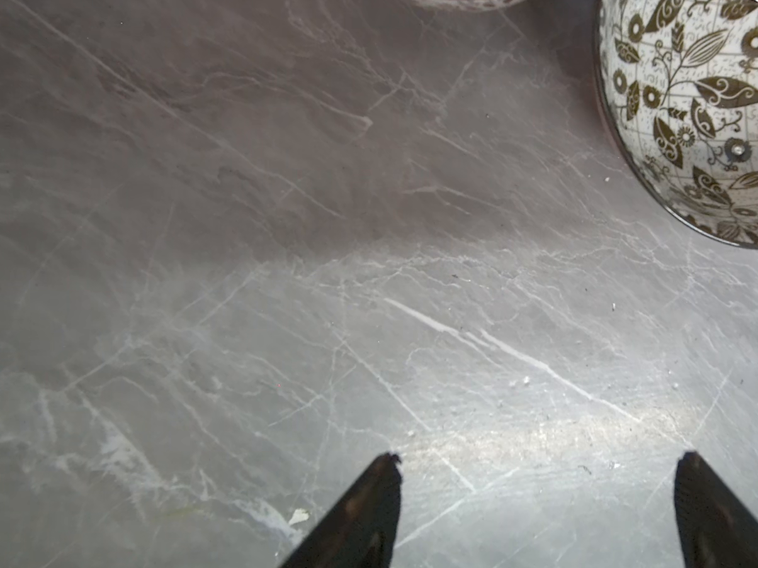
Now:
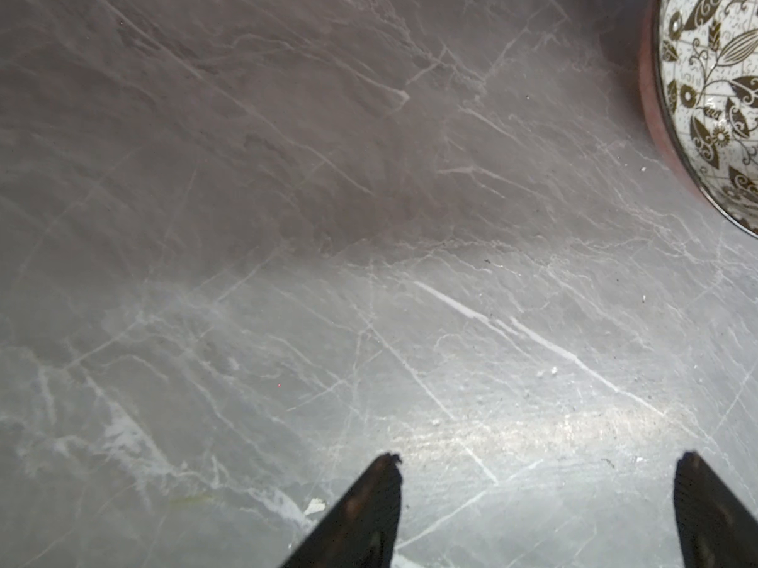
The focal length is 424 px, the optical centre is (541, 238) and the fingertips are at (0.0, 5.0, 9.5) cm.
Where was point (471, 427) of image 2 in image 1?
[446, 437]
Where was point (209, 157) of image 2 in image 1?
[186, 190]
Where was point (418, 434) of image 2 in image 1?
[395, 446]
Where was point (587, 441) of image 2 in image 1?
[562, 449]
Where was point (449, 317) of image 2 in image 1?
[420, 331]
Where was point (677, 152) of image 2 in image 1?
[626, 160]
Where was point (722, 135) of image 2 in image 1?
[687, 135]
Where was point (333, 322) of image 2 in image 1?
[308, 340]
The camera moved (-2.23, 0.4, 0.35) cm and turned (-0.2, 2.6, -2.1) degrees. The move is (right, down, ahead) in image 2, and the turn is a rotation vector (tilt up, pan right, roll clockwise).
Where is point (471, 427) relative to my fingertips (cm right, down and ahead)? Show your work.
Match in image 1: (446, 437)
Lens distortion: small
Without the rotation = (446, 437) rotated by (0.2, -2.6, 2.1) degrees = (418, 434)
Shift in x = 418 - 471 = -53 px
Pixels from centre = 418 - 541 = -123 px
Depth = (focal length * move right - pixels from centre * move ahead) / shift = (424 * (-2.23) - (-123) * 0.35) / (-53) = (-945.52 - (-43.05)) / (-53) = -902.47 / (-53) = 17.0 cm
Right of the camera ≈ -2.8 cm
Down from the camera ≈ 7.1 cm
From the fingertips = (right, down, depth) - fingertips = (-2.8, 7.1, 17.0) - (0.0, 5.0, 9.5) = (-2.8, 2.1, 7.5) cm
Is that point where the fingertips would close? no
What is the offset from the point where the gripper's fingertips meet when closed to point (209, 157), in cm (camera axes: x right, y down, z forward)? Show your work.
Match in image 1: (186, 190)
Lens distortion: small
Without the rotation = (186, 190) rotated by (0.2, -2.6, 2.1) degrees = (154, 173)
Shift in x = 154 - 209 = -55 px
Pixels from centre = 154 - 541 = -387 px
Depth = (focal length * move right - pixels from centre * move ahead) / shift = (424 * (-2.23) - (-387) * 0.35) / (-55) = (-945.52 - (-135.45)) / (-55) = -810.07 / (-55) = 14.7 cm
Right of the camera ≈ -11.5 cm
Down from the camera ≈ -2.6 cm
From the fingertips = (right, down, depth) - fingertips = (-11.5, -2.6, 14.7) - (0.0, 5.0, 9.5) = (-11.5, -7.6, 5.2) cm
Is that point where the fingertips would close? no
